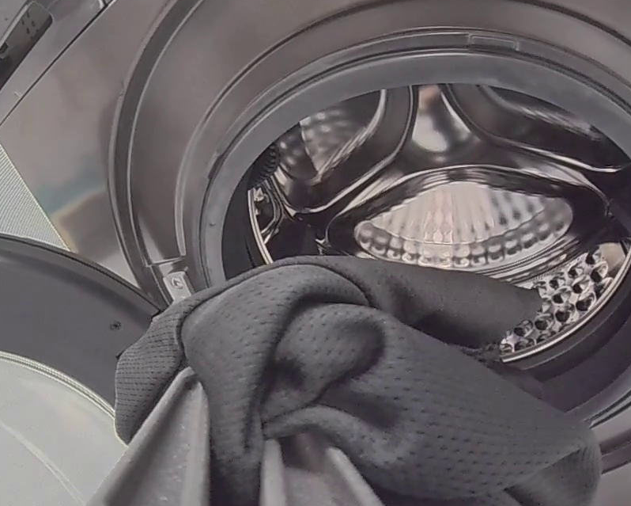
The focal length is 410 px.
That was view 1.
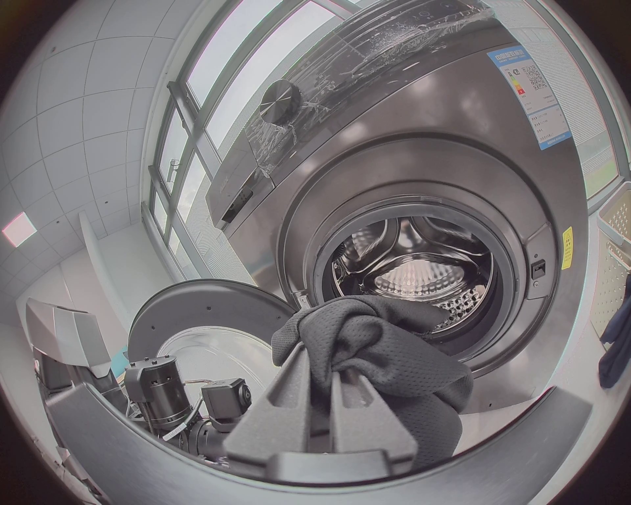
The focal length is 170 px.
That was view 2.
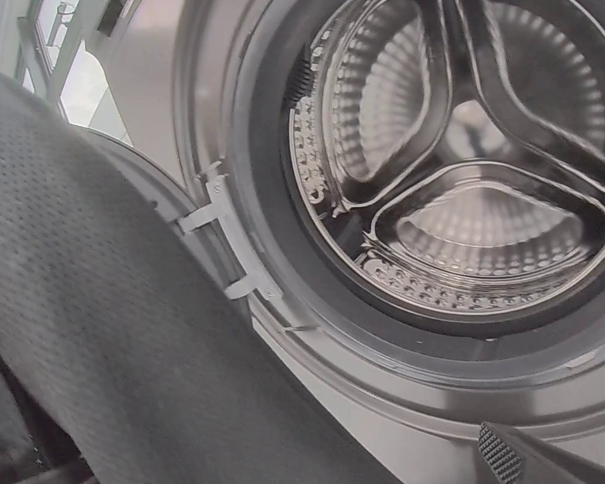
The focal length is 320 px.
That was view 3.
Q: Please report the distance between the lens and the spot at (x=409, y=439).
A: 11.1 inches
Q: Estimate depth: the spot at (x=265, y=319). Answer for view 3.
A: 13.4 inches
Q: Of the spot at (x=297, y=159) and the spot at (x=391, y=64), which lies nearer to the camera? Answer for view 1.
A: the spot at (x=391, y=64)
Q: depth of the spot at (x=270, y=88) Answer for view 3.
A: 9.6 inches
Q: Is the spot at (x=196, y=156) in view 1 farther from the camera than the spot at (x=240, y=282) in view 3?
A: no
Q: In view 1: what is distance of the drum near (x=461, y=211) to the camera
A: 21.6 inches
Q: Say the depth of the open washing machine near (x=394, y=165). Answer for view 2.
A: 6.5 inches
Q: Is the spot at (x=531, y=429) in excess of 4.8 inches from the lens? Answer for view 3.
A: yes
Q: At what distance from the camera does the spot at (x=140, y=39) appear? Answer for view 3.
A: 10.5 inches
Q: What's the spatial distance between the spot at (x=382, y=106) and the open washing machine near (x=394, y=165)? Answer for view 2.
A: 2.5 inches
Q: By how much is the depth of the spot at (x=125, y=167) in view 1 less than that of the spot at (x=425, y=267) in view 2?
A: 8.0 inches
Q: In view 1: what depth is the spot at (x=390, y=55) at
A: 6.9 inches
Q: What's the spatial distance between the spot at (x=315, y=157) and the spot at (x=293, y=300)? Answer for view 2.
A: 11.0 inches
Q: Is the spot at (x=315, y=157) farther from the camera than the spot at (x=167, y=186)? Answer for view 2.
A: no
